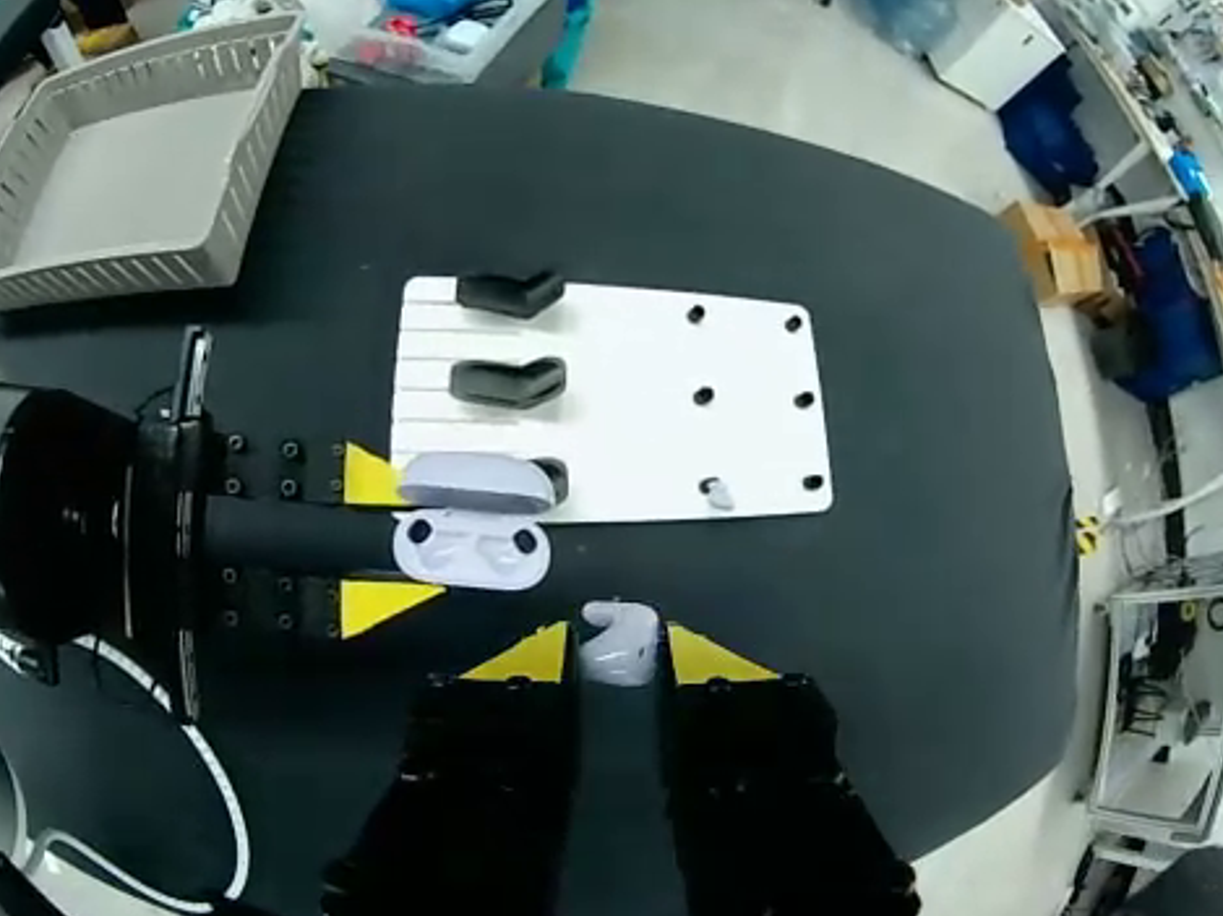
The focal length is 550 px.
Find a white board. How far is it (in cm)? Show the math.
Position in the image: (629, 429)
Opposite edges: (608, 520), (618, 288)
Size in pixels = √((618 - 608)² + (520 - 288)²) = 232 px
Actual size ≈ 15.8 cm
Distance from the camera = focal length · actual size / size in pixels = 550 · 15.8 / 232 = 37.5 cm
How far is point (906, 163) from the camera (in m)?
1.701
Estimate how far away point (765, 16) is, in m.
1.754
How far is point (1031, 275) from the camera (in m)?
1.622
